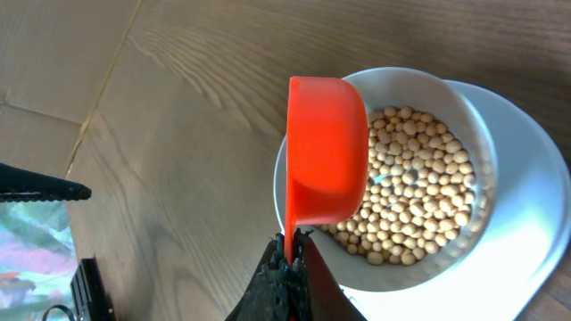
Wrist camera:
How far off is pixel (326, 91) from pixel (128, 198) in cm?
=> 51 centimetres.
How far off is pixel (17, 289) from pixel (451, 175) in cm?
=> 121 centimetres.
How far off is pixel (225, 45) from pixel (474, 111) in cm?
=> 36 centimetres.
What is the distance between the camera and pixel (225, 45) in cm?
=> 42 centimetres.
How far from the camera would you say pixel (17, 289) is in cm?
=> 87 centimetres.
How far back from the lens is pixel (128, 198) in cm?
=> 51 centimetres.
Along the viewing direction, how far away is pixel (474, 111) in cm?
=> 13 centimetres.
